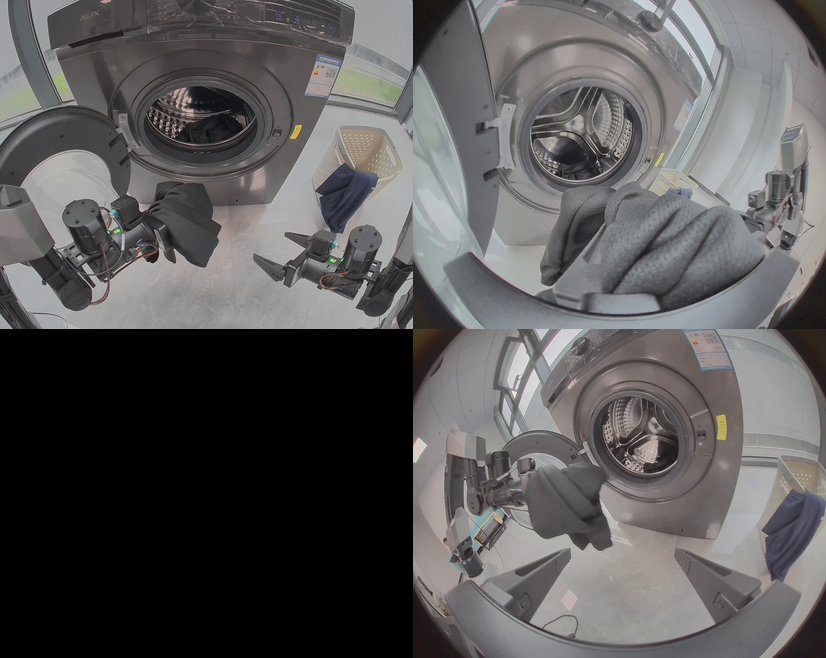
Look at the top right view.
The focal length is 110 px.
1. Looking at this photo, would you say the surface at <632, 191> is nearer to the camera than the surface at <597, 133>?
Yes
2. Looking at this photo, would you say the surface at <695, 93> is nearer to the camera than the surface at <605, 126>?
Yes
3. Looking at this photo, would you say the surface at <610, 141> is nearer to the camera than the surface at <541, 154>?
No
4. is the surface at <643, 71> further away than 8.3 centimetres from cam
Yes
